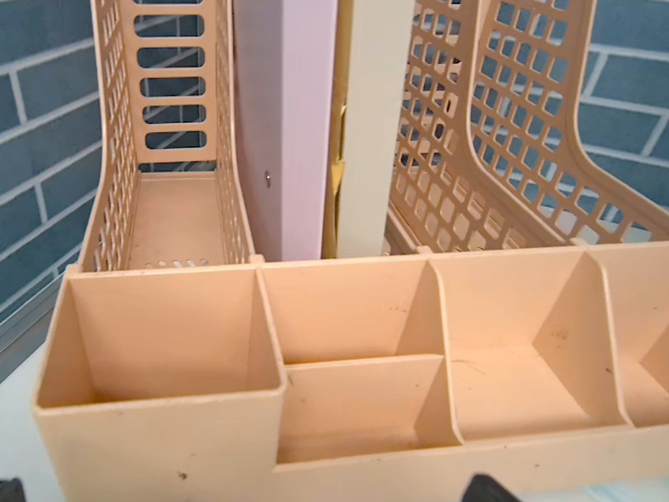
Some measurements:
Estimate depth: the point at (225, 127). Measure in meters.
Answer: 0.338 meters.
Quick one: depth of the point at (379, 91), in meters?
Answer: 0.185 meters.
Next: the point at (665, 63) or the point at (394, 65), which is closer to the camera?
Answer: The point at (394, 65).
